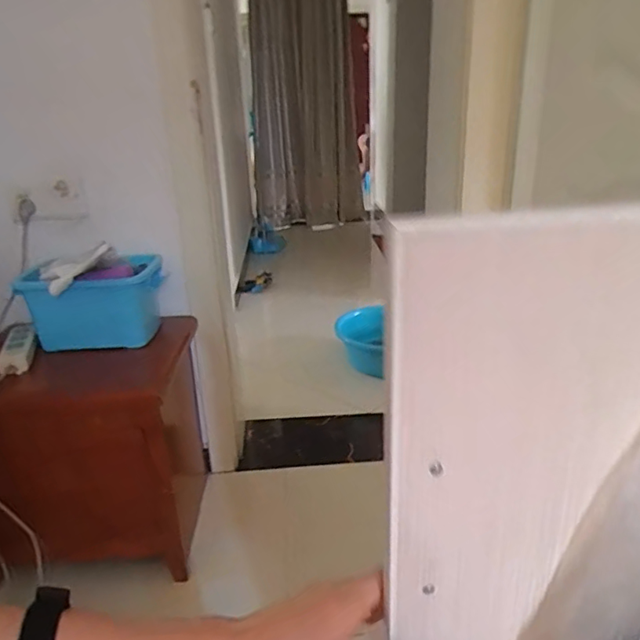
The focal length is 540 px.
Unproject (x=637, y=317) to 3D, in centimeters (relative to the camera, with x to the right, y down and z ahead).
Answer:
(17.5, -0.2, 30.3)

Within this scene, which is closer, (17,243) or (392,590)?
(392,590)

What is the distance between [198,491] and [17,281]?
71.7cm

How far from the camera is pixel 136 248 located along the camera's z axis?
54.42 inches

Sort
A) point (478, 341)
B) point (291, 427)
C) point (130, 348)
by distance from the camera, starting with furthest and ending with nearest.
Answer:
point (291, 427), point (130, 348), point (478, 341)

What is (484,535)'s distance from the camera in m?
0.35

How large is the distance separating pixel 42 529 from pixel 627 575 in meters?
1.07

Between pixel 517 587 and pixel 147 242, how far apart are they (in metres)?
1.24

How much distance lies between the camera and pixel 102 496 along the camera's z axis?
1078 millimetres

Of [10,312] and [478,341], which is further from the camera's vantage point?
[10,312]

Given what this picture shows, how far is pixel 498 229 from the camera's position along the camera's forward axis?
10.88 inches

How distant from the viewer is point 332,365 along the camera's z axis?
7.871 ft

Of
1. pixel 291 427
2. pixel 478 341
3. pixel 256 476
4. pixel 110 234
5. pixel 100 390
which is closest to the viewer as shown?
pixel 478 341

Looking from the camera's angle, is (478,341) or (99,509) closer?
(478,341)

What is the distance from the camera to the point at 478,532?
34.8 cm

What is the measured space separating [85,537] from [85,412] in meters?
0.26

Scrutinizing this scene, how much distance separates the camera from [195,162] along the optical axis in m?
1.34

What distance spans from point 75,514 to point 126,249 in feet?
2.09

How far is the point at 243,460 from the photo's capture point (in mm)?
1559

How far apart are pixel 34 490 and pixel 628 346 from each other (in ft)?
3.58

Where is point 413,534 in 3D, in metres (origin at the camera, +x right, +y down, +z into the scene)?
(0.060, 0.136, 0.347)

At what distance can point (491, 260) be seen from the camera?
0.29m

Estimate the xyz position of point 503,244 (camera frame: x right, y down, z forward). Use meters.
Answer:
(0.095, -0.039, 0.282)
